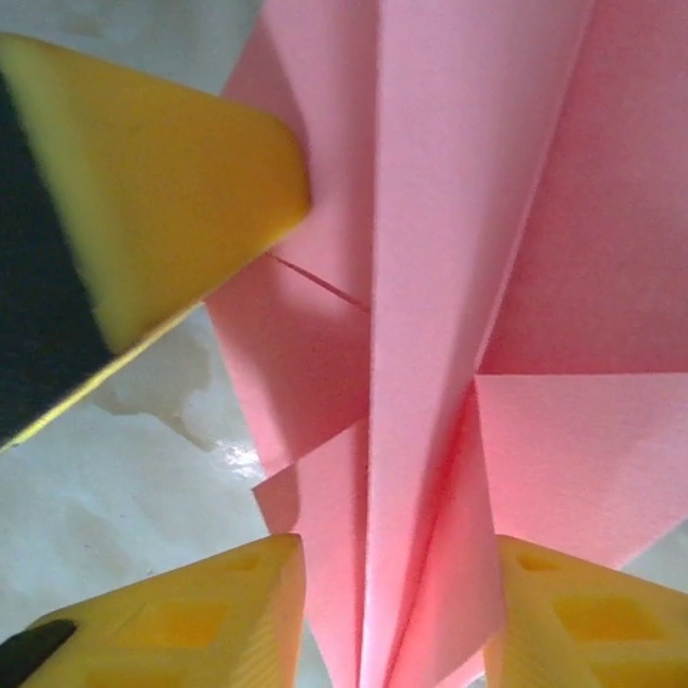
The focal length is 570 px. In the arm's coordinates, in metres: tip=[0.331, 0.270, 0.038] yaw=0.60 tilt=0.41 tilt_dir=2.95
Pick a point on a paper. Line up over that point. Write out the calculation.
Paper: at (681, 330)
Where the gripper would land: (429, 495)
Offset right in the image ≈ 0.044 m
Offset up in the image ≈ 0.039 m
Image right, in the arm's axes = (cos(yaw), sin(yaw)) = (cos(0.60), sin(0.60)) = (0.825, 0.565)
Image up, in the arm's axes = (-sin(yaw), cos(yaw)) = (-0.565, 0.825)
Move = offset right × image right + offset up × image up = 0.044 × (0.825, 0.565) + 0.039 × (-0.565, 0.825) = (0.014, 0.057) m
Goal = tip + move = (0.331, 0.270) + (0.014, 0.057) = (0.345, 0.327) m
Length of the move = √(0.014² + 0.057²) = 0.059 m
Lined up before the move (within 0.02 m)? 0.059 ≥ 0.02, so no
